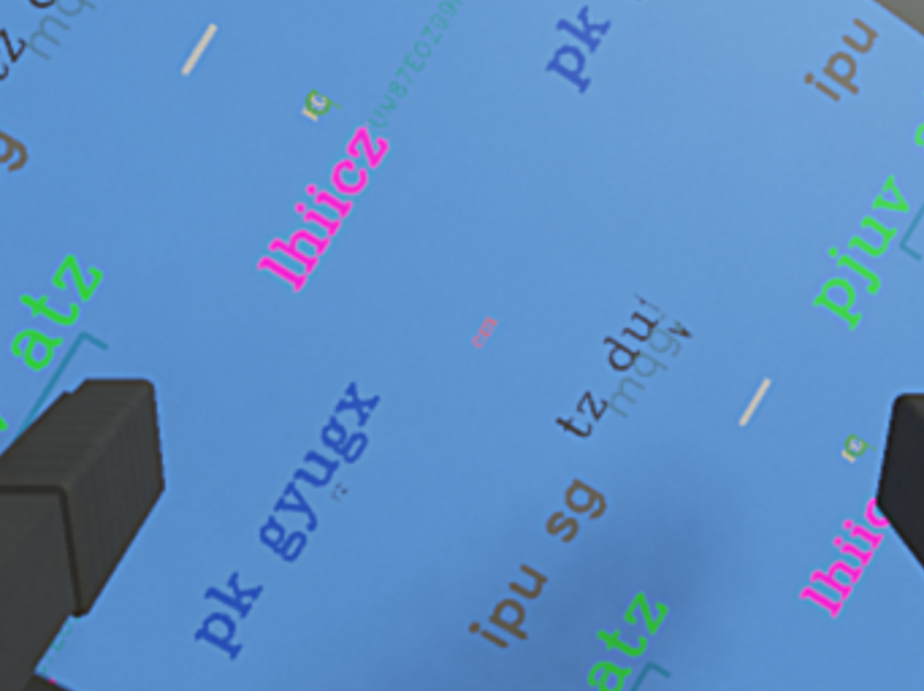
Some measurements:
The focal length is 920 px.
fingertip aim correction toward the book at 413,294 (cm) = 1.4 to the left / 1.1 up
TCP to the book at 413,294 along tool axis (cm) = 2.2
